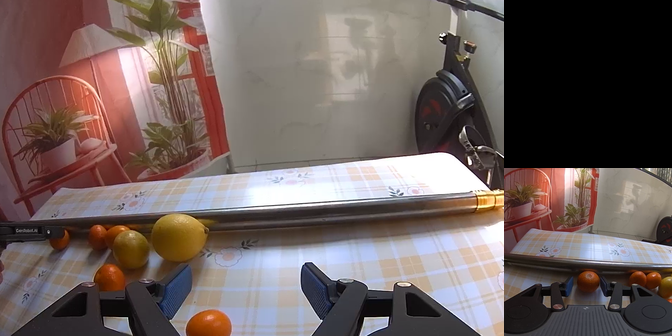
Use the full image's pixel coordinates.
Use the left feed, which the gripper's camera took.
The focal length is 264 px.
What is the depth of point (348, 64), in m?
1.114
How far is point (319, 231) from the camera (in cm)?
30.2
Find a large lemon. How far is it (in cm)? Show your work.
Position in the image: (178, 237)
Edge pixels: (153, 225), (201, 250)
Span in the image = √((201 − 153)² + (250 − 225)²) = 54 px
True span ≈ 6.1 cm
Depth = focal length × true span ÷ span in the image = 264 × 6.1 ÷ 54 = 29.8 cm
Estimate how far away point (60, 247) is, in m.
0.346
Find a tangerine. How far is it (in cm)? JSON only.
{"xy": [208, 325], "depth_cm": 19.4}
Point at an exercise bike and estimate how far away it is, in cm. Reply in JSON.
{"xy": [449, 108], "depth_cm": 76.1}
